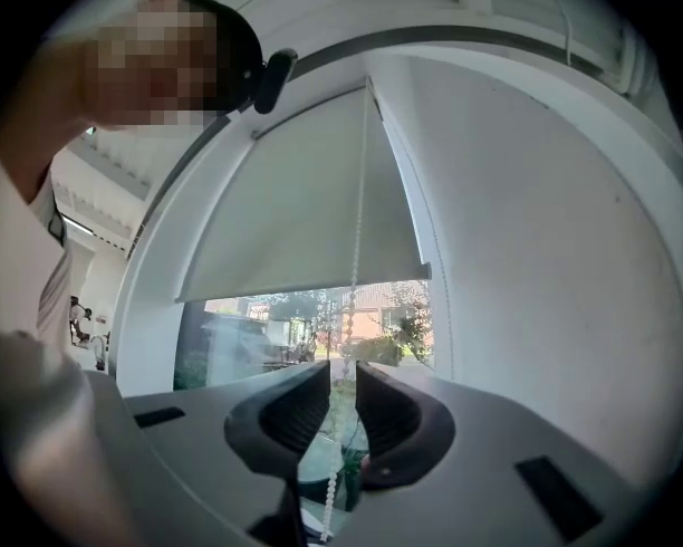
Question: Any idea how far point (263, 203) is from the roller blind at (299, 202) in cm?
Answer: 14 cm.

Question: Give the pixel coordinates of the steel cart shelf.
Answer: Not visible.

